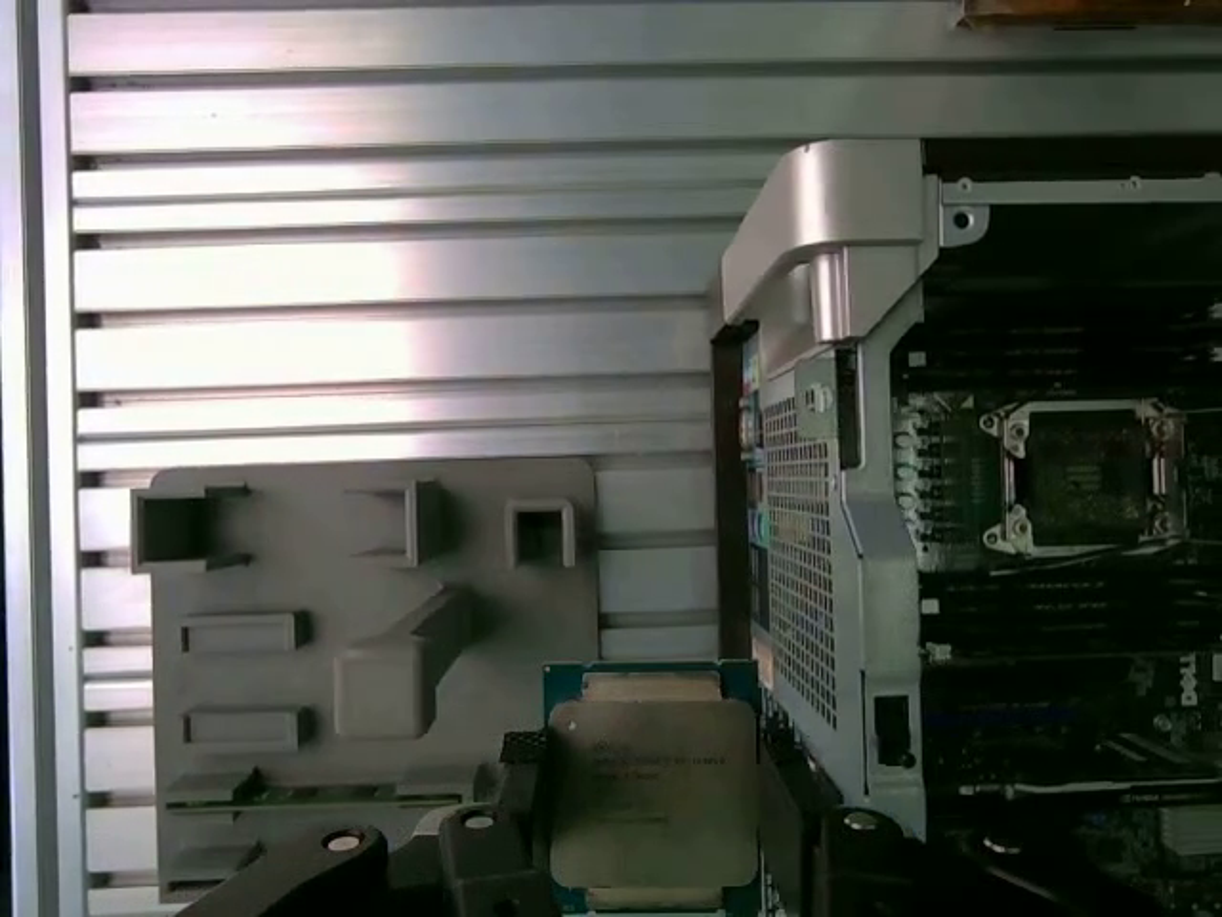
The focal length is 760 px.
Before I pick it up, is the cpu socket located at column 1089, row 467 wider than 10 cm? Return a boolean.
False
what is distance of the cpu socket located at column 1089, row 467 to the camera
Its depth is about 36.4 cm.
